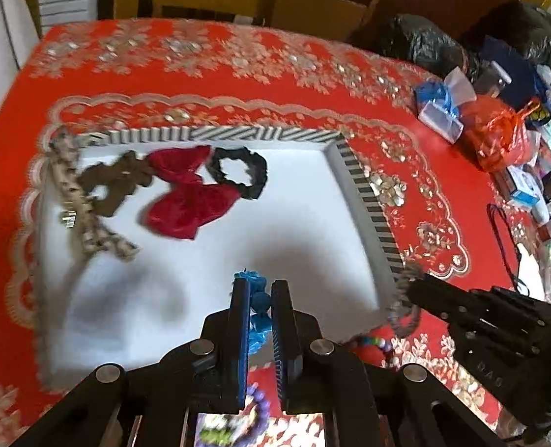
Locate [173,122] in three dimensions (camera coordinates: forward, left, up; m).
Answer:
(0.324, 0.117, 0.117)

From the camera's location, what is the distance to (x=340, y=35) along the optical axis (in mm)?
887

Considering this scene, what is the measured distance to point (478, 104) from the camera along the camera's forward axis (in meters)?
0.488

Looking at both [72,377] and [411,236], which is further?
[411,236]

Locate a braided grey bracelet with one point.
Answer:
[402, 314]

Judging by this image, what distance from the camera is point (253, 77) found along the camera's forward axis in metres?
0.414

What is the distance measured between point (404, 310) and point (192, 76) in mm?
381

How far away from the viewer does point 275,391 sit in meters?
0.226

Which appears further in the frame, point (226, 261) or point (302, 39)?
point (302, 39)

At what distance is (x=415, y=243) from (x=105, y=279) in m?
0.352

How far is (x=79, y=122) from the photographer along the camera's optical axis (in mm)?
282

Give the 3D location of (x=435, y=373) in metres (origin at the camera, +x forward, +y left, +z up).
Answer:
(0.283, -0.187, -0.173)

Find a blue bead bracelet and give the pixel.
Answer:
(259,314)

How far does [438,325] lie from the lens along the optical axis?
0.315 meters

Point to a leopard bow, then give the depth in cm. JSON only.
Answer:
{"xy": [80, 201], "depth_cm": 22.3}

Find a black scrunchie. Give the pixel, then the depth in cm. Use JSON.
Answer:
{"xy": [240, 169], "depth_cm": 31.7}

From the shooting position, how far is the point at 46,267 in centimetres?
19.6

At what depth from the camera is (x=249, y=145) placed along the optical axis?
1.066 feet

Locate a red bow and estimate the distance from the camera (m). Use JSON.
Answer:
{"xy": [188, 196], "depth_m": 0.260}

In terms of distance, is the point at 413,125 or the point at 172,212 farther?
the point at 413,125

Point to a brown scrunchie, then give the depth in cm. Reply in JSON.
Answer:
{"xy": [114, 181], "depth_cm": 24.6}

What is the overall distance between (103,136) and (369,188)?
28.2 cm

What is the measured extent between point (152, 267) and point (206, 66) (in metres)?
0.310
